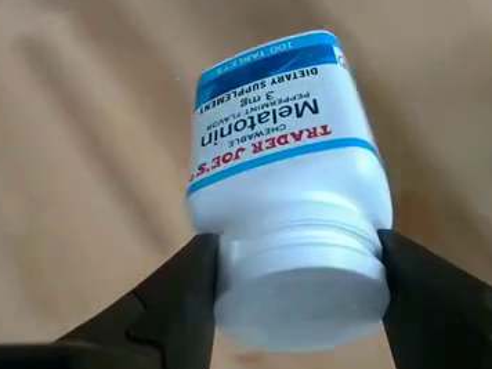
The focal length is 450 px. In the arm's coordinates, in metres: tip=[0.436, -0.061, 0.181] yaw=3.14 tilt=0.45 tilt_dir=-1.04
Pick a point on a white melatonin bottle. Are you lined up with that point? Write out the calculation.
White melatonin bottle: pixel (279, 152)
Going straight down, the gripper lands at: (299, 249)
Gap right in the picture ≈ -0.003 m
Gap up in the picture ≈ 0.023 m
Picture right, in the arm's axes = (cos(yaw), sin(yaw)) = (cos(3.14), sin(3.14)) = (-1.000, 0.002)
Picture up, in the arm's axes = (-sin(yaw), cos(yaw)) = (-0.002, -1.000)
Move = gap right × picture right + gap up × picture up = -0.003 × (-1.000, 0.002) + 0.023 × (-0.002, -1.000) = (0.003, -0.023) m
Target = tip + move = (0.436, -0.061) + (0.003, -0.023) = (0.439, -0.084) m
Distance to move = √(0.003² + (-0.023)²) = 0.023 m
Lined up (within 0.02 m)? 0.023 ≥ 0.02, so no
